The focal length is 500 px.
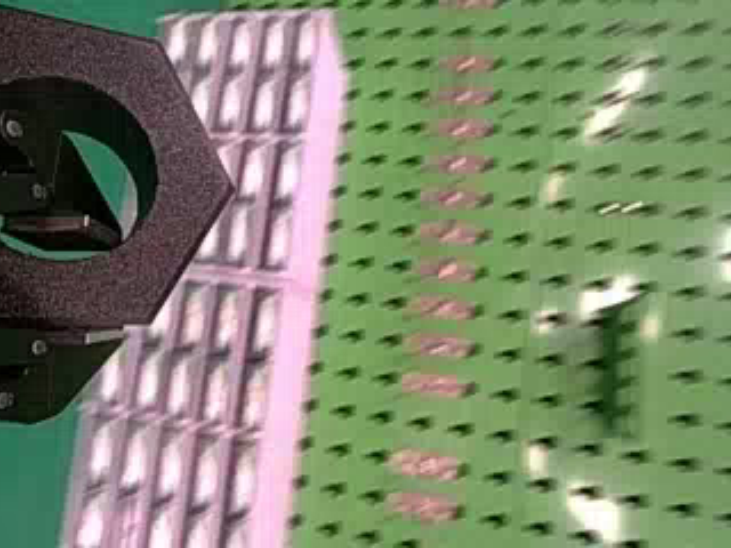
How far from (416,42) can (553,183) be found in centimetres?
28.4

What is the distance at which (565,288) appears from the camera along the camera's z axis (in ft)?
2.104

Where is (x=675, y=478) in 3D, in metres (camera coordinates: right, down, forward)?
(0.352, 0.234, 0.589)

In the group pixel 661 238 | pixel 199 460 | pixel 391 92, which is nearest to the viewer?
pixel 199 460

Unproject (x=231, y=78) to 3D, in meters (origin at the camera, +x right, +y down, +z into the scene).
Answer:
(-0.160, -0.234, 0.578)

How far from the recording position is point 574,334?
2.069 ft

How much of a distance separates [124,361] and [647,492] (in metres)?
0.617

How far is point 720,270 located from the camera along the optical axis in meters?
0.623

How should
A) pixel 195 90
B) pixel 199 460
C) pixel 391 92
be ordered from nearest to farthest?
pixel 199 460 → pixel 195 90 → pixel 391 92

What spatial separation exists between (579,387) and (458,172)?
12.32 inches

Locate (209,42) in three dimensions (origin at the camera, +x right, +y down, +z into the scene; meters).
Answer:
(-0.192, -0.284, 0.588)

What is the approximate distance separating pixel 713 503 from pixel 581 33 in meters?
0.604

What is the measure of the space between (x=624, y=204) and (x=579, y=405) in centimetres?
25.8

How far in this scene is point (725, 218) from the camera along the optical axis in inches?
24.92

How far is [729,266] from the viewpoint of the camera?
0.622 metres

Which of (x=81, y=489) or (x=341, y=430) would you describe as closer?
(x=81, y=489)

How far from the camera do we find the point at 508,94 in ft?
2.275

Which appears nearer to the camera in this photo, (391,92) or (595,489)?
(595,489)

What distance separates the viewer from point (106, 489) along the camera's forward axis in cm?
51.1

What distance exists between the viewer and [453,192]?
680 millimetres

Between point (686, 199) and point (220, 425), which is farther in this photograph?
point (686, 199)

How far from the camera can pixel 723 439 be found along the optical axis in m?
0.590

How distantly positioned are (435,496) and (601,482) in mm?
194
